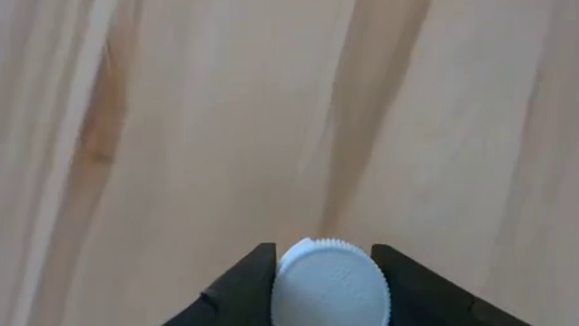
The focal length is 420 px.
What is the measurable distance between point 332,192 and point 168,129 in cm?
7.3

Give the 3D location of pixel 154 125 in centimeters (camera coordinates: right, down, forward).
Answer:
(-5.6, -1.5, 17.1)

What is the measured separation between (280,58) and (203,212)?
0.071 m

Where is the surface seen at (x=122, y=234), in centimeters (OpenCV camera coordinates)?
(-6.8, 2.9, 16.7)

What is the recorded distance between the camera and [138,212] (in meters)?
0.168

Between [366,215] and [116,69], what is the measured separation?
11.9 centimetres

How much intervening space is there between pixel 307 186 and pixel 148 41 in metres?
0.088

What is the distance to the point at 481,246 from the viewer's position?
0.173 m

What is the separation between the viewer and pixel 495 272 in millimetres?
172

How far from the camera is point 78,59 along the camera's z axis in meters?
0.172

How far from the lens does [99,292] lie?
0.542 ft

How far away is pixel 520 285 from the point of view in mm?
172

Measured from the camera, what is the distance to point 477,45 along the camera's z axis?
179mm

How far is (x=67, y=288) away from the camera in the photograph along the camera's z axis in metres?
0.165

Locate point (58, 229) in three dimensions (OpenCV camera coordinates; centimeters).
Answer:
(-9.4, 2.7, 16.7)

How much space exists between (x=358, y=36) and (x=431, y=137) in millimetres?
52

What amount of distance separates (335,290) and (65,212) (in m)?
0.130

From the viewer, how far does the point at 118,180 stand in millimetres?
169
